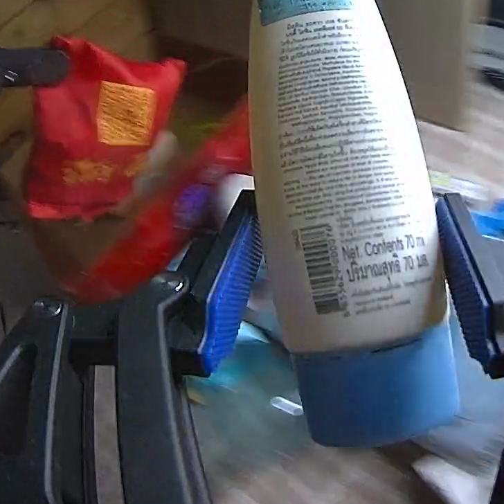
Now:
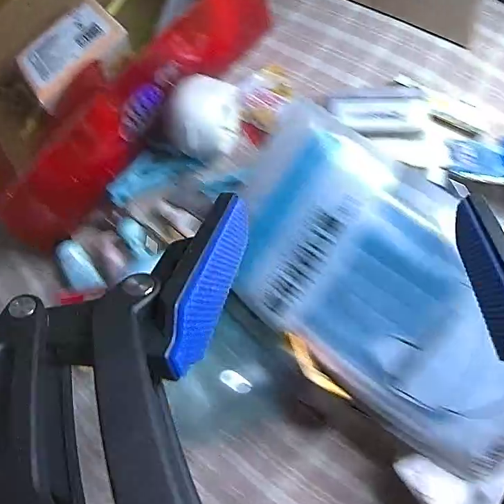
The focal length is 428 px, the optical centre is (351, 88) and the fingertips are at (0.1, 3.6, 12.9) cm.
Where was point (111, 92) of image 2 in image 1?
[162, 190]
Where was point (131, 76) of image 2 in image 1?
[179, 177]
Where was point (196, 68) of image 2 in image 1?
[236, 167]
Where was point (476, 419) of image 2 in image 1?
[480, 423]
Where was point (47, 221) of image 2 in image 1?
[114, 294]
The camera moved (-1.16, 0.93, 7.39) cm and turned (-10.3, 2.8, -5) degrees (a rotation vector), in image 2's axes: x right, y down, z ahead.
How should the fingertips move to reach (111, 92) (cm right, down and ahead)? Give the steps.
Match in image 1: (162, 190)
Lens distortion: too large to triangulate
Estimated depth ≈ 26.8 cm
Right of the camera ≈ -16.9 cm
Down from the camera ≈ 0.3 cm
From the fingertips = (right, down, depth) − fingertips = (-16.9, 0.3, 26.8) − (0.1, 3.6, 12.9) = (-17.0, -3.3, 13.9) cm
Between the fingers? no
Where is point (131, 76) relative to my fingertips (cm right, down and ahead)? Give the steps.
Match in image 1: (179, 177)
Lens distortion: too large to triangulate
Estimated depth ≈ 27.9 cm
Right of the camera ≈ -15.8 cm
Down from the camera ≈ -0.9 cm
From the fingertips = (right, down, depth) − fingertips = (-15.8, -0.9, 27.9) − (0.1, 3.6, 12.9) = (-15.9, -4.5, 15.0) cm
Between the fingers? no
